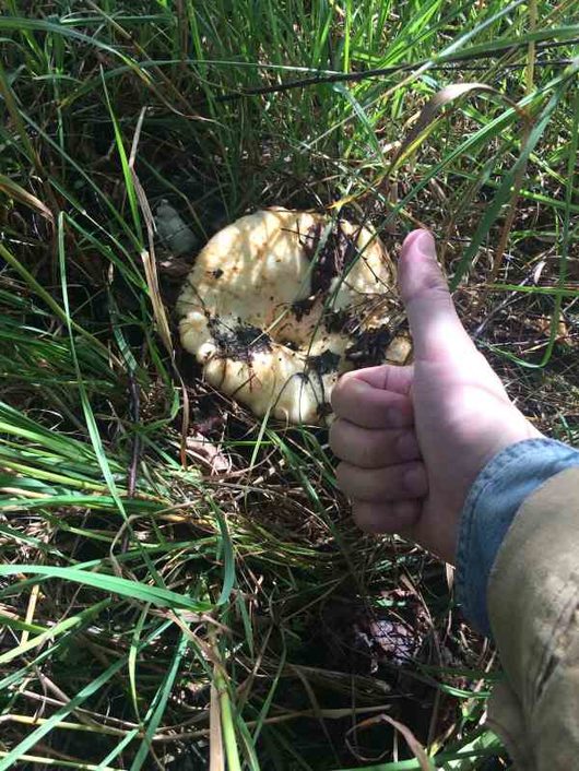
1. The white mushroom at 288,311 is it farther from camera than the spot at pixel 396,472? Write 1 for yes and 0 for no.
1
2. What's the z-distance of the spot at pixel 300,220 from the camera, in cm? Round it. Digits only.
58
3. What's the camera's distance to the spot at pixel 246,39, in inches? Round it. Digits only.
21
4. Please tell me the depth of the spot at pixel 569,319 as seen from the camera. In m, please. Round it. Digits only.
0.61
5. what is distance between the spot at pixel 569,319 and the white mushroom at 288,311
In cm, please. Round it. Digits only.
16
